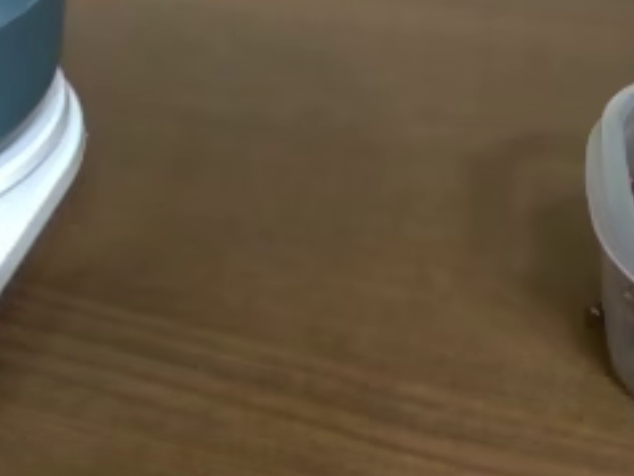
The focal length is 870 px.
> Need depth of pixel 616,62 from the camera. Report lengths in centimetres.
Roughly 46.6 centimetres.
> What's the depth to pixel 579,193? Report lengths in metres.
Approximately 0.385 metres.
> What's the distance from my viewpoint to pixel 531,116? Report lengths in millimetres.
Looks like 427 millimetres.
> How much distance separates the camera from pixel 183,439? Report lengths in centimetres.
Maybe 28.5 centimetres.
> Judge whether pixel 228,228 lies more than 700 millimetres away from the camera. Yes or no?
no
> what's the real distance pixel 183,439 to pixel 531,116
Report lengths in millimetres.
They're about 239 millimetres apart.
